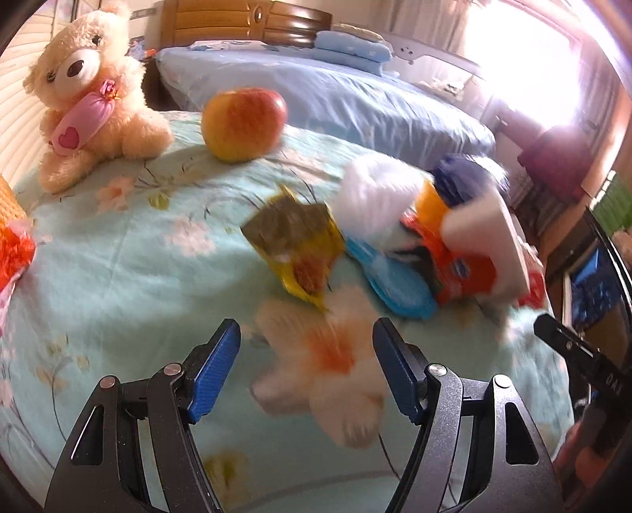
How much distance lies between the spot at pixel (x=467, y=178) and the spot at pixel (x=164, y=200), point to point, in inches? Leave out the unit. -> 9.7
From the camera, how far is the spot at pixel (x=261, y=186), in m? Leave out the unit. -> 0.216
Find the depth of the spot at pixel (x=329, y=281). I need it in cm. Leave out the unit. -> 16.7
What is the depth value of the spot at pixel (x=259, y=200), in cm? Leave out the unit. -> 20.4
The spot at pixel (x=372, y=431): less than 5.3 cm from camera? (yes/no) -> No.
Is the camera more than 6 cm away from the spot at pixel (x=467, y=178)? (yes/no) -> Yes.
